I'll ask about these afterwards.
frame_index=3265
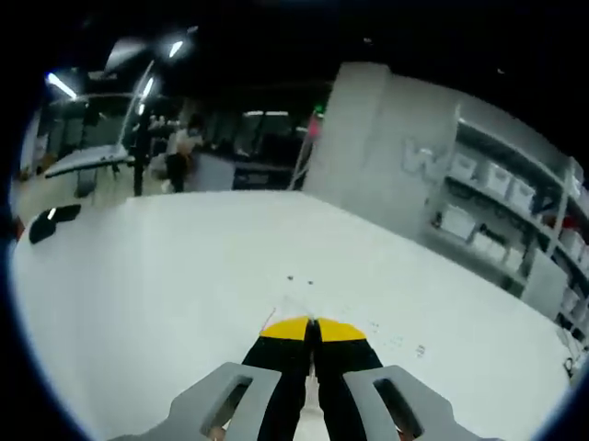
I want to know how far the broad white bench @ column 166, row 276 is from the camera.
0.22 meters
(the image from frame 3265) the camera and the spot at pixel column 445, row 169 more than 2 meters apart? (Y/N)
N
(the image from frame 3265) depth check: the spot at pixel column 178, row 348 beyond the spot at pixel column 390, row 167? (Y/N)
N
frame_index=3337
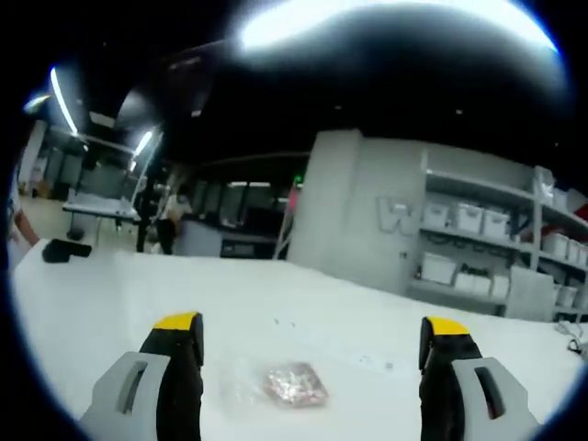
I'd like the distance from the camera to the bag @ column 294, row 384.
0.18 meters
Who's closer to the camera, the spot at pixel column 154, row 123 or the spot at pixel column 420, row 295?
the spot at pixel column 154, row 123
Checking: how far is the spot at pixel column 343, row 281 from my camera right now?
0.91 meters
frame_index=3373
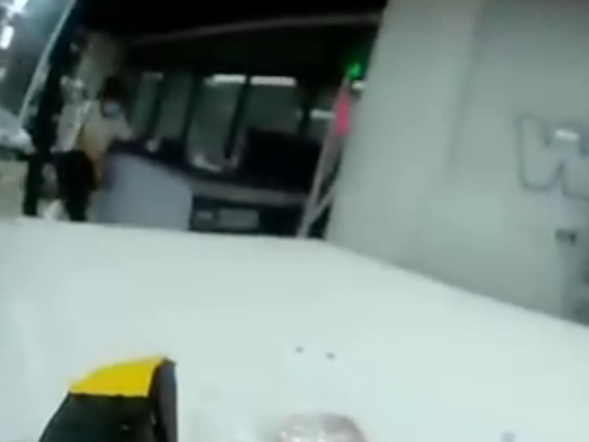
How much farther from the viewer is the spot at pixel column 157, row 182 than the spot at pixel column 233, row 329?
1.80 meters
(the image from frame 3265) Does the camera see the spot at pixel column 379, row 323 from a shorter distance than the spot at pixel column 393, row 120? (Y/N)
Y
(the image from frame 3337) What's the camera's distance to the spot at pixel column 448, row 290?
1.56 meters
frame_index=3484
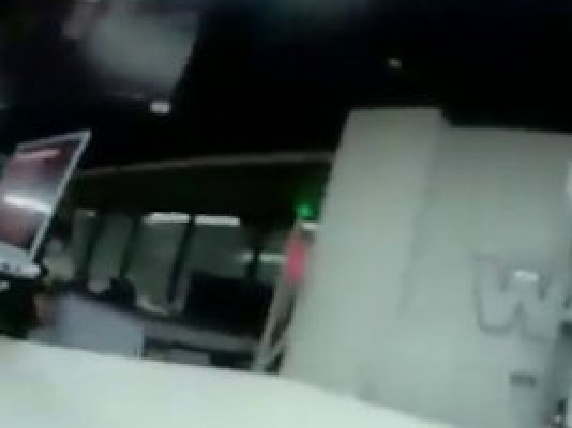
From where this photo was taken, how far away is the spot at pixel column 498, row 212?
2.82 meters
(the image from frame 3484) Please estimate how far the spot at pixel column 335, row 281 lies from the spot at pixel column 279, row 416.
2.36 meters
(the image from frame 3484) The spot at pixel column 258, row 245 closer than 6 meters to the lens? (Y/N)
Y
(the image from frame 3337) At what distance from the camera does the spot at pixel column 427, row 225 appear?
1.68 meters
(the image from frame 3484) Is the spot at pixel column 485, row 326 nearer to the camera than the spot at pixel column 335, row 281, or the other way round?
the spot at pixel column 485, row 326
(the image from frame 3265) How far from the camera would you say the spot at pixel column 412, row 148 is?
2.09 meters
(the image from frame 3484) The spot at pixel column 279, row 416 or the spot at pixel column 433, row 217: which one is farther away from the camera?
the spot at pixel column 433, row 217
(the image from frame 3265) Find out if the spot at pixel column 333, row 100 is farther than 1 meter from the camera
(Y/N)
Y
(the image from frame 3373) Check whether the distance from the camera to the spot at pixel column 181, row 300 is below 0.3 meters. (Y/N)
N
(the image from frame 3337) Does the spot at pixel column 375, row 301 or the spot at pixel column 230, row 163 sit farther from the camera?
the spot at pixel column 230, row 163
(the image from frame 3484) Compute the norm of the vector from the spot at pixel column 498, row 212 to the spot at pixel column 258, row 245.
2.03 meters
